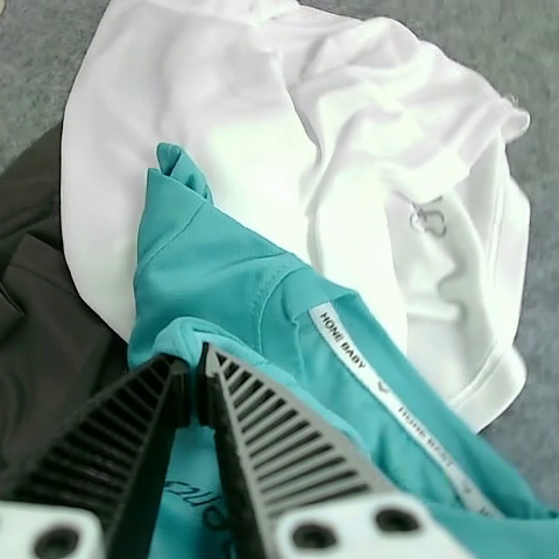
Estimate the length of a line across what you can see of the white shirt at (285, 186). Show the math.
Real size ≈ 23.6 cm
Opposite edges: (64, 129), (525, 248)
Size in pixels = √((525 − 64)² + (248 − 129)²) = 476 px
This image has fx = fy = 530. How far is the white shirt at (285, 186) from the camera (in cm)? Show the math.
Distance = focal length × real size / size in pixels = 530 × 23.6 / 476 = 26.3 cm
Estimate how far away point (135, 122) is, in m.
0.28
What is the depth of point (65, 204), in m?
0.26
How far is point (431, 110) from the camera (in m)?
0.27
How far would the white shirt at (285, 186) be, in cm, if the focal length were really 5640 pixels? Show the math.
Distance = focal length × real size / size in pixels = 5640 × 23.6 / 476 = 279.6 cm
